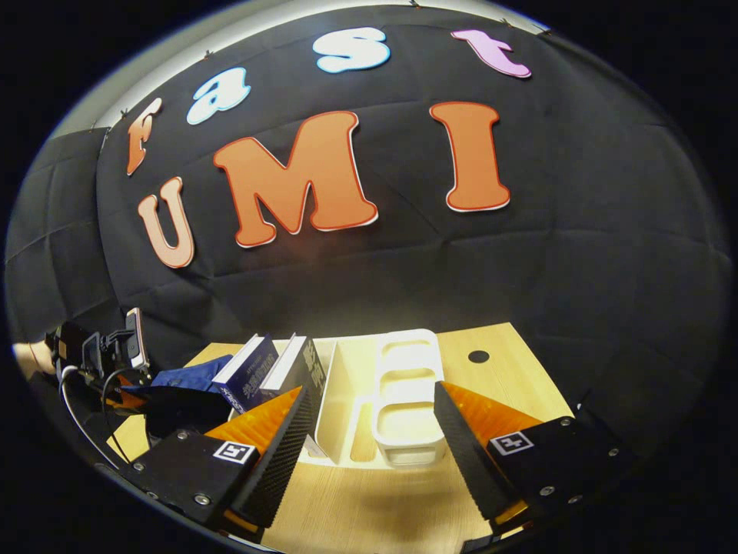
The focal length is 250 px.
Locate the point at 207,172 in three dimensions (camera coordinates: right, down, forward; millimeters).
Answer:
(-402, -302, 472)

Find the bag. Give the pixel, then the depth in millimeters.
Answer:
[192,378], 467 millimeters

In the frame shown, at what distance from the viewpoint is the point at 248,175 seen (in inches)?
18.73

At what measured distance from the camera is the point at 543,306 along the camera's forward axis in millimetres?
617

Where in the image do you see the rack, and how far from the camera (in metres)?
[407,385], 0.329 metres

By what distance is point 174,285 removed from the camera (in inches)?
25.49

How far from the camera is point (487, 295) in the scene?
61.3 cm

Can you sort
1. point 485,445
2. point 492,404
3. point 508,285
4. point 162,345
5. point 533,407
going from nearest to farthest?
1. point 485,445
2. point 492,404
3. point 533,407
4. point 508,285
5. point 162,345

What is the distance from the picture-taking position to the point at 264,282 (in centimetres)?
61.6

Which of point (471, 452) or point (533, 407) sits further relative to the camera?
point (533, 407)

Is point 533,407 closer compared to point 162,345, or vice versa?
point 533,407

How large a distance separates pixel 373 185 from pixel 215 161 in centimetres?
39.8

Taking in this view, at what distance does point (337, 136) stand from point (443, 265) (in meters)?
0.416

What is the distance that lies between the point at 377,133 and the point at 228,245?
47.8cm

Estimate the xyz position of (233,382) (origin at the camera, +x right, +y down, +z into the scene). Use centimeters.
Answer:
(-19.1, 16.7, 28.1)

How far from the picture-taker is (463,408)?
4.08 inches

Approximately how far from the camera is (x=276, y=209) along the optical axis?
1.694ft

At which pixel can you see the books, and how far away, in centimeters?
[250,369], 32.9 centimeters

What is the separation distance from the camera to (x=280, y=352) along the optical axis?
462mm

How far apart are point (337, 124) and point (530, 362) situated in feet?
2.545
